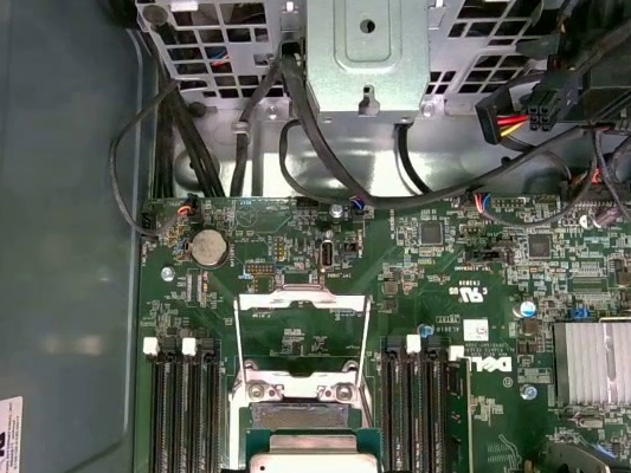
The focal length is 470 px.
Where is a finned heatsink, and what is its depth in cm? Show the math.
Location: (605, 358)
Opposite edges: (604, 323), (607, 404)
Apparent size = sqrt((607 - 604)**2 + (404 - 323)**2) = 81 px
True size ~ 4.1 cm
Depth = focal length * true size / apparent size = 470 * 4.1 / 81 = 23.8 cm
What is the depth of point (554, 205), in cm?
25.6
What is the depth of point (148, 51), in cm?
27.5
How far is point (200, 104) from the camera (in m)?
0.285
